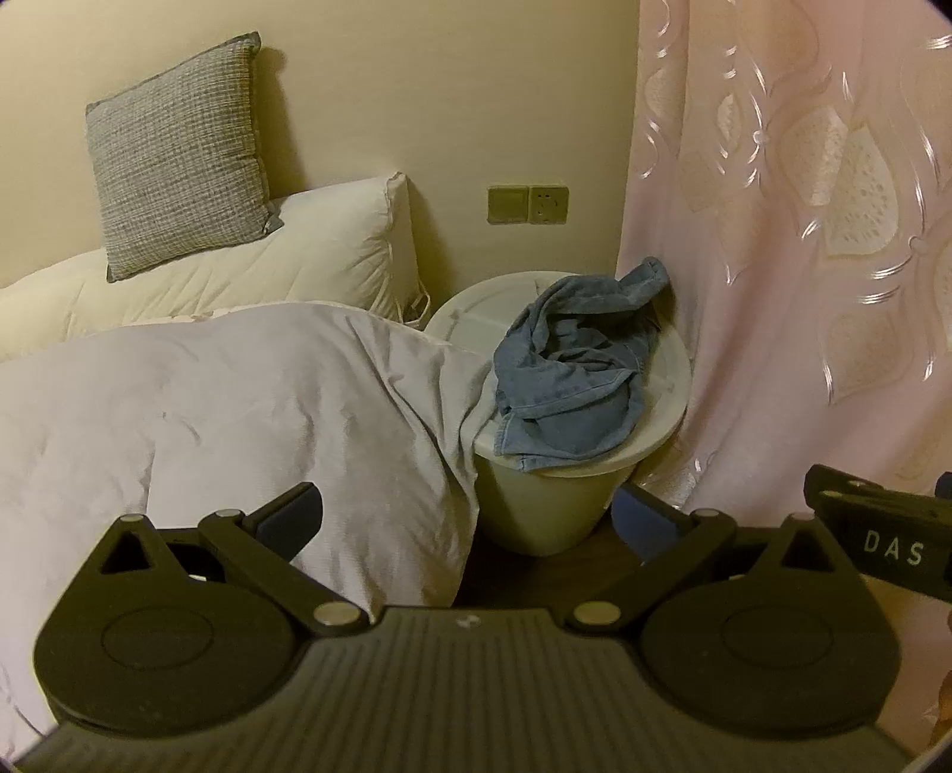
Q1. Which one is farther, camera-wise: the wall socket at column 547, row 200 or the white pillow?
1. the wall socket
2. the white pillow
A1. 1.

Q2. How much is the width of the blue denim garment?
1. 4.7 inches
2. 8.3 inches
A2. 2.

